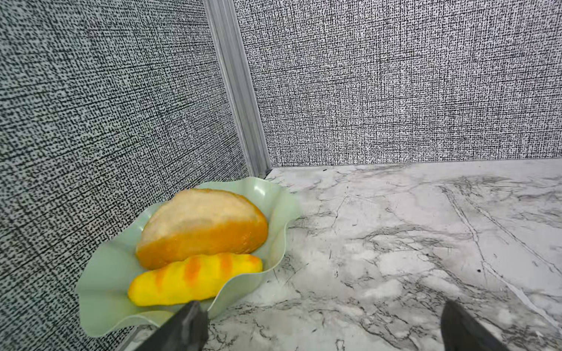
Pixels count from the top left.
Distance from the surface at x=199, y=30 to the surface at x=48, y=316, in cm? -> They're about 42.8 centimeters apart.
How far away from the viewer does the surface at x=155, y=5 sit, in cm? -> 39.3 centimeters.
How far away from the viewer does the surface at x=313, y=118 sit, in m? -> Its depth is about 0.526 meters.
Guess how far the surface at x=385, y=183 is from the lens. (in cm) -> That's 39.6 centimeters.
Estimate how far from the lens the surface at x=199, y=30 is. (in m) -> 0.472 meters from the camera.
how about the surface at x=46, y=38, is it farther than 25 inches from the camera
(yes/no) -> no
